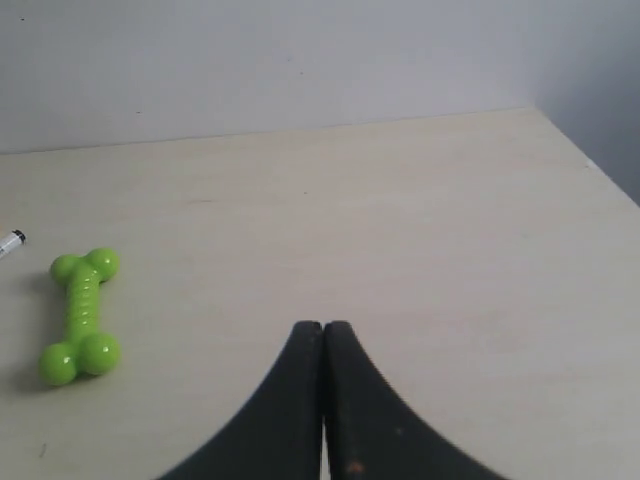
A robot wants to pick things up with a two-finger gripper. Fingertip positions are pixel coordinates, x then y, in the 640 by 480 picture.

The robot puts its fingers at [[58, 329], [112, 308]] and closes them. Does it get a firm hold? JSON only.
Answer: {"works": true}

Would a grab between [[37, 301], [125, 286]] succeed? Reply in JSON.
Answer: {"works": true}

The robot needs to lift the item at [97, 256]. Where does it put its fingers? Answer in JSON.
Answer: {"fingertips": [[57, 325], [114, 311]]}

